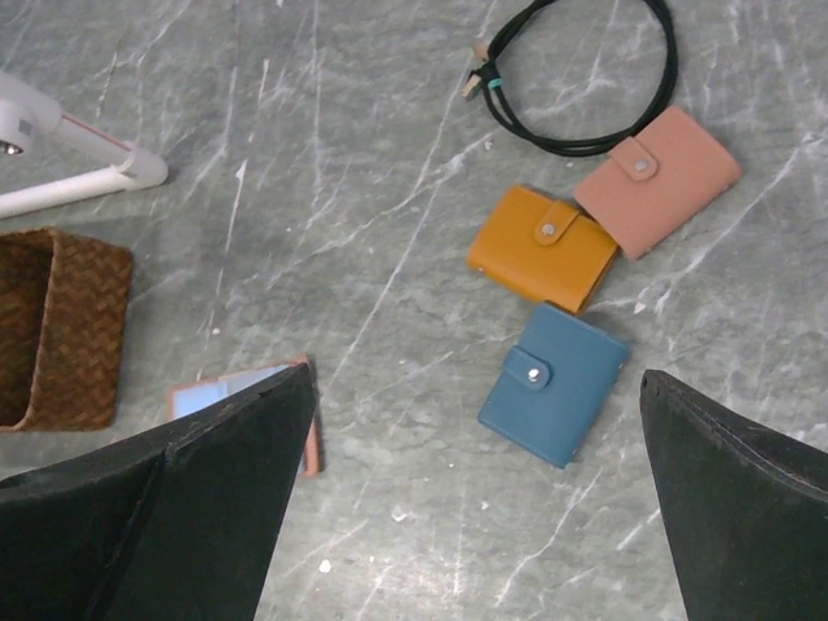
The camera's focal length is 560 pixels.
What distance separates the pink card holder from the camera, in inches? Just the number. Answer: 16.7
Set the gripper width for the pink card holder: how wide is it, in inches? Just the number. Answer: 4.1
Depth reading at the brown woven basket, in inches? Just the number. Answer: 23.4
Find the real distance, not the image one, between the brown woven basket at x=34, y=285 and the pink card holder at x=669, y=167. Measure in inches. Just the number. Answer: 25.7
